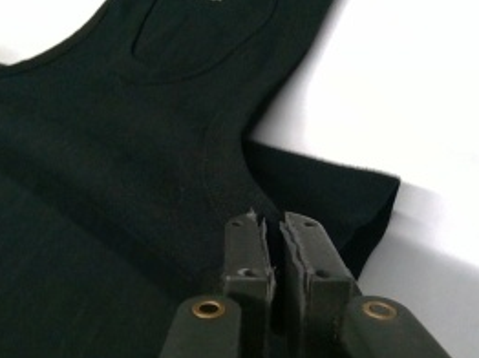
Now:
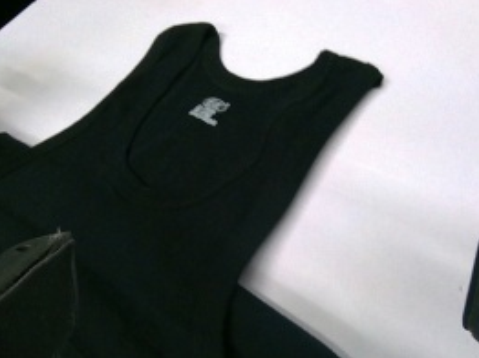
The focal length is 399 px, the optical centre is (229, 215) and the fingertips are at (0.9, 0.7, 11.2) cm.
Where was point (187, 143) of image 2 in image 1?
[194, 23]
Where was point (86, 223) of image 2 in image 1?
[96, 107]
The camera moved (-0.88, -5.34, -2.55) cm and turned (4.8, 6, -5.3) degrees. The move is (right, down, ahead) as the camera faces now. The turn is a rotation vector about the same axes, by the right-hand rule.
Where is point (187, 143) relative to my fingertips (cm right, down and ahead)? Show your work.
Same point in image 1: (194, 23)
Lens distortion: small
Corrected for the turn = (194, 23) rotated by (-4.8, -6, 5.3) degrees = (170, 56)
Shift in y = 56 - 143 = -87 px
Pixels from centre = 56 - 215 = -159 px
Depth = (focal length * move down - pixels from centre * move ahead) / shift = (399 * (-5.34) - (-159) * (-2.55)) / (-87) = (-2130.66 - 405.45) / (-87) = -2536.11 / (-87) = 29.2 cm
Right of the camera = (x - centre x) * depth / focal length = (187 - 229) * 29.2 / 399 = -3.1 cm
Down from the camera = (y - centre y) * depth / focal length = (143 - 215) * 29.2 / 399 = -5.3 cm
Offset = (right, down, depth) - fingertips = (-3.1, -5.3, 29.2) - (0.9, 0.7, 11.2) = (-4.0, -6.0, 18.0) cm
Would closing now pinch that exact spot? no
